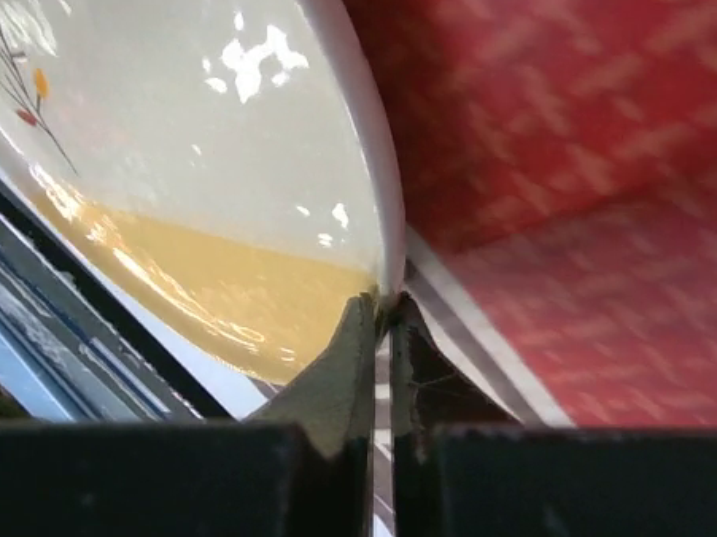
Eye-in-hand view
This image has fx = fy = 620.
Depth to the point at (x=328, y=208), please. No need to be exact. Approximately 6 inches.
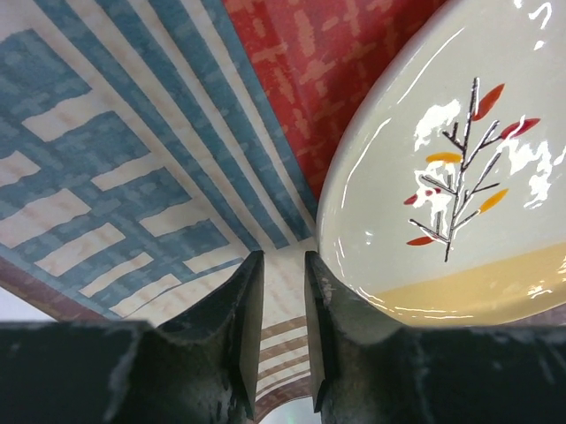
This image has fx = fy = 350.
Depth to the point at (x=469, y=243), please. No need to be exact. Approximately 7 inches.
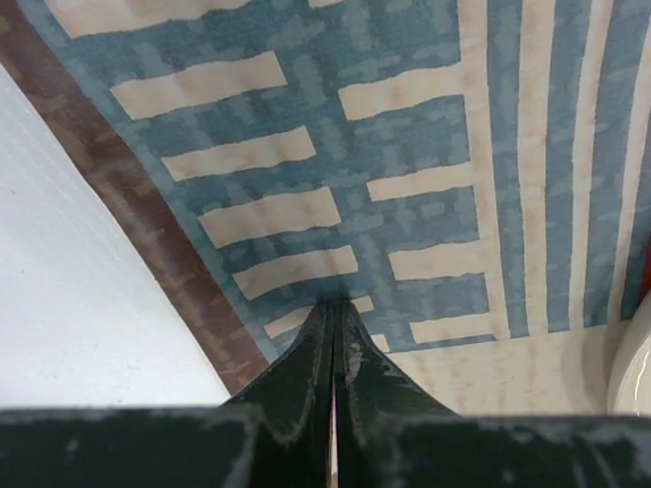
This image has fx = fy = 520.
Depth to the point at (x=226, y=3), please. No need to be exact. Approximately 3 inches.
